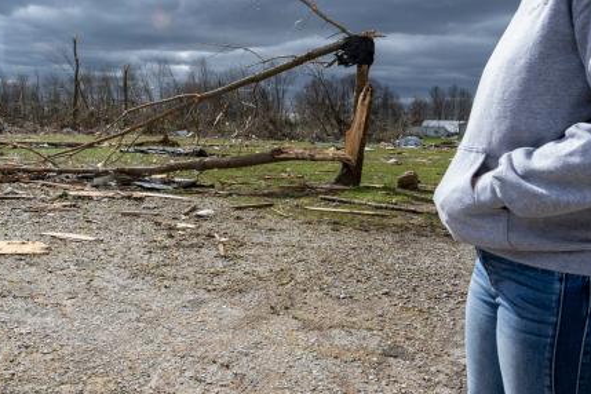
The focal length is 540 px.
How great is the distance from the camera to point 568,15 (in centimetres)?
123

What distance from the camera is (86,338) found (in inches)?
134

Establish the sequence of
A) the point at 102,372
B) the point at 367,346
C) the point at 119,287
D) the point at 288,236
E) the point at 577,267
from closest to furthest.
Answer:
1. the point at 577,267
2. the point at 102,372
3. the point at 367,346
4. the point at 119,287
5. the point at 288,236

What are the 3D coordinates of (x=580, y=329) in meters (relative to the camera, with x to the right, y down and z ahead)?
(0.59, 0.28, 1.27)

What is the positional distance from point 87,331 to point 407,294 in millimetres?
2573

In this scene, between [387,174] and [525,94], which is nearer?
[525,94]

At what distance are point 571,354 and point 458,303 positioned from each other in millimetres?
3351

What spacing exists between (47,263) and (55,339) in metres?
1.85

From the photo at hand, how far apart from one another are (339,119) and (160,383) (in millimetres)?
12507

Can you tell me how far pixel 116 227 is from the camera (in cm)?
668

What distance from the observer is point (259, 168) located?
13.7 meters

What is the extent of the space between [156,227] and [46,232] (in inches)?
52.2

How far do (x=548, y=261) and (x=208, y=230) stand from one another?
18.7 ft

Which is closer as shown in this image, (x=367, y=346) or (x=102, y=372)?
(x=102, y=372)

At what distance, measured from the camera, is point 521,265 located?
137 cm

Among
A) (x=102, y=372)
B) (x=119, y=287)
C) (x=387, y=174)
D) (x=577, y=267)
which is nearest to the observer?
(x=577, y=267)

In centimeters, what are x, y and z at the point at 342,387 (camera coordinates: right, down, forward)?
(22, 101, 306)

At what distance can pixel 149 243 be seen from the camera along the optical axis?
6.03 metres

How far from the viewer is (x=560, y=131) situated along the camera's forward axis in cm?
128

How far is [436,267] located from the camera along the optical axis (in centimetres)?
562

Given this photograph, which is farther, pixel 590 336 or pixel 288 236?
pixel 288 236

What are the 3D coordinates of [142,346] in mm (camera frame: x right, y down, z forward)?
(-965, 919, 3360)

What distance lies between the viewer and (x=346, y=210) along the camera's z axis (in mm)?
8469
